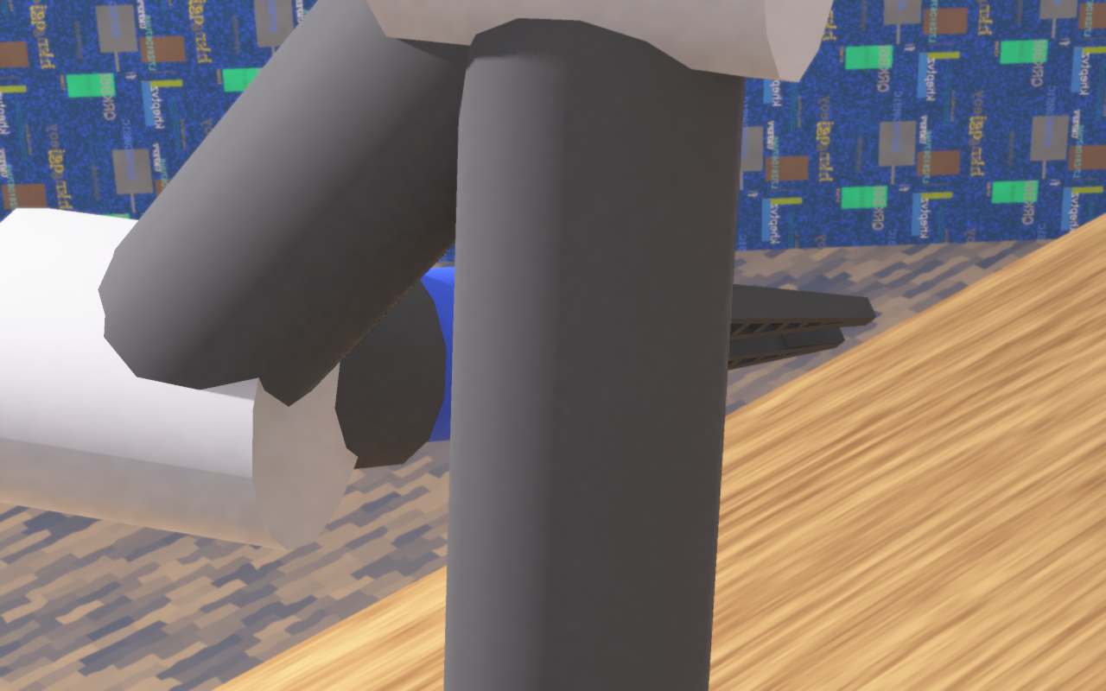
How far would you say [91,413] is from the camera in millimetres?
661

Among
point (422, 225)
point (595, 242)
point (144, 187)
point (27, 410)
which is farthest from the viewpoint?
point (144, 187)

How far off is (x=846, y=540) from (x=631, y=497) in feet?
2.282

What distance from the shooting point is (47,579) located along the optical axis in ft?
9.273

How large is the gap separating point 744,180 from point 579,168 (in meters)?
2.873

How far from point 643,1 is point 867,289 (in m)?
2.847

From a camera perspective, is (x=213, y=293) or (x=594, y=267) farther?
(x=213, y=293)

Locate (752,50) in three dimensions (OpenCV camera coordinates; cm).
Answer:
(3.9, -5.8, 53.0)

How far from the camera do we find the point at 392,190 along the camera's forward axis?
591 mm

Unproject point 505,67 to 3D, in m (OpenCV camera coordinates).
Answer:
(-0.010, -0.057, 0.547)

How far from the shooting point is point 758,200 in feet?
11.211

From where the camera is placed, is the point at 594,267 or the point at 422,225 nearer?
the point at 594,267

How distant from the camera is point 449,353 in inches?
28.67

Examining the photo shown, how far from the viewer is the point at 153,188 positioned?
133.19 inches

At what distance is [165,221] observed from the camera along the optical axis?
0.640 meters

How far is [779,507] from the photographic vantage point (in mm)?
1277

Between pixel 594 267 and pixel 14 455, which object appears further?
pixel 14 455

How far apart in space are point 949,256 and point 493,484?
2899mm

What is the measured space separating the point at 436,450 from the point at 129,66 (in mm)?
660

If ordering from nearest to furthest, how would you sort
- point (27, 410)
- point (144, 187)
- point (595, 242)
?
point (595, 242)
point (27, 410)
point (144, 187)

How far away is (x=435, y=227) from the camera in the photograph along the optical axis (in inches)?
23.82

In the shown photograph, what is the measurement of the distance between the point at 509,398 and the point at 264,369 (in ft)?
0.324

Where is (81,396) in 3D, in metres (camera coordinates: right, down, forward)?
(-0.116, 0.012, 0.660)
